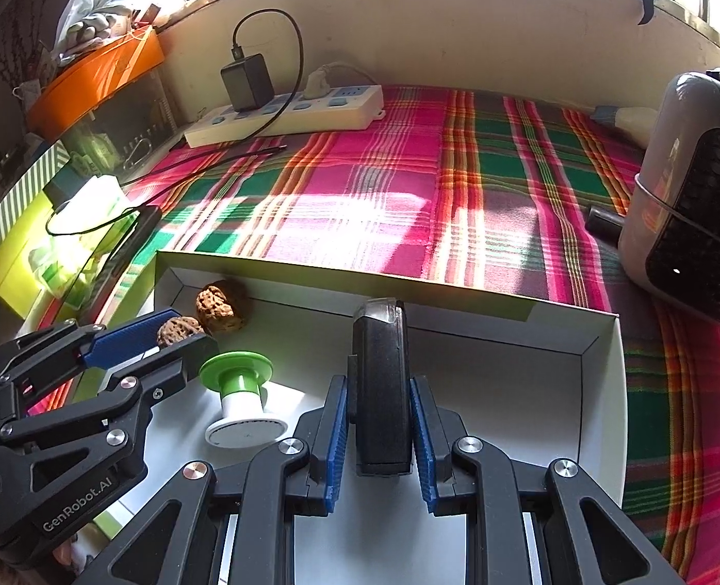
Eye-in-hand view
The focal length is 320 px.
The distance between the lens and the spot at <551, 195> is 19.3cm.
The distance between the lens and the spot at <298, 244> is 19.4cm.
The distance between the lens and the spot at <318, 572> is 8.8cm.
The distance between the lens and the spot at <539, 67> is 26.6cm.
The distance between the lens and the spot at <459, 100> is 30.7cm.
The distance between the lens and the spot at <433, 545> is 8.9cm.
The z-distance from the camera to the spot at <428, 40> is 29.0cm.
